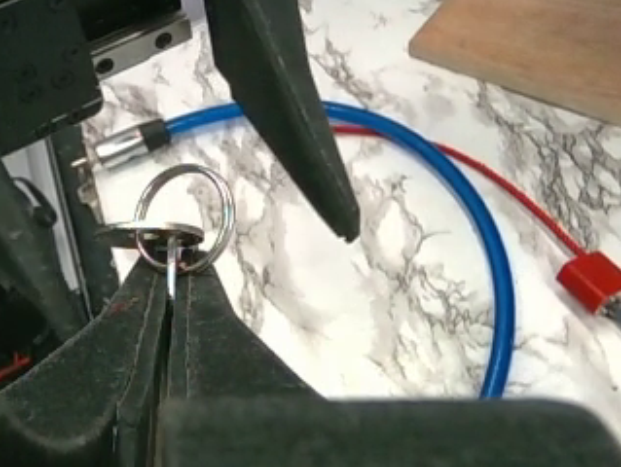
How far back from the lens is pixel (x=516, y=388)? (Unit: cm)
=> The depth is 47.1 cm.
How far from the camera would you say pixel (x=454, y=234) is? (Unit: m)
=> About 0.532 m.
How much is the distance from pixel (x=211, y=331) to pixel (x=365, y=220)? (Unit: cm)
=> approx 45.4 cm
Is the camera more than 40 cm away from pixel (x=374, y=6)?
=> yes
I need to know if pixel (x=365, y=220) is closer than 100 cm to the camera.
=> yes
